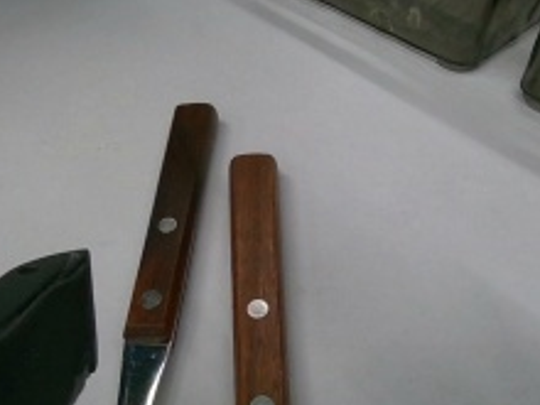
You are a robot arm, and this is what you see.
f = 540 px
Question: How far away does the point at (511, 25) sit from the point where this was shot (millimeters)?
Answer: 226 millimeters.

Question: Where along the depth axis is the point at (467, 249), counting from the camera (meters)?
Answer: 0.161 meters.

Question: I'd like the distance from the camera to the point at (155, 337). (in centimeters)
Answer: 14.1 centimeters.

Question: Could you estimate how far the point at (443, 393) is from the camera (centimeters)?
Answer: 13.2 centimeters.

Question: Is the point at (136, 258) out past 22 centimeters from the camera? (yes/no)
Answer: No.

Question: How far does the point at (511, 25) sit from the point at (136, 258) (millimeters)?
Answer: 181 millimeters.

